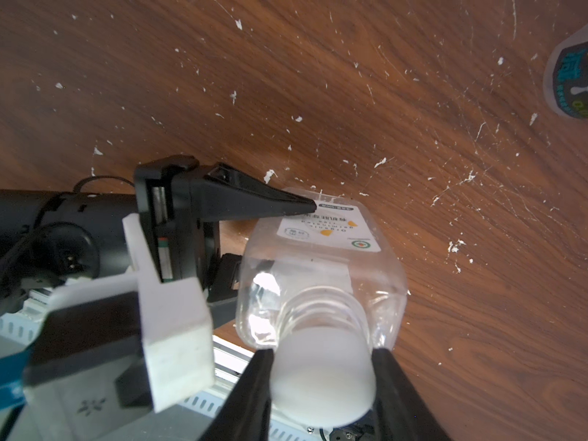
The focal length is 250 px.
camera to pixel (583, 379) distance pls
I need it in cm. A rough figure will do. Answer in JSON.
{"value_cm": 31}
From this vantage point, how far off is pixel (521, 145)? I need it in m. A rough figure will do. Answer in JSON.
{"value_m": 0.22}
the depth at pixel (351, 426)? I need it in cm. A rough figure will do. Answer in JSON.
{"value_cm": 32}
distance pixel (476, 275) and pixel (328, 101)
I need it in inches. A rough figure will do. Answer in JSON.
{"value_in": 9}
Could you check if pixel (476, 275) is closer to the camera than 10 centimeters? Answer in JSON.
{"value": false}
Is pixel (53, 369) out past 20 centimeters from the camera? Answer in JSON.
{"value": false}
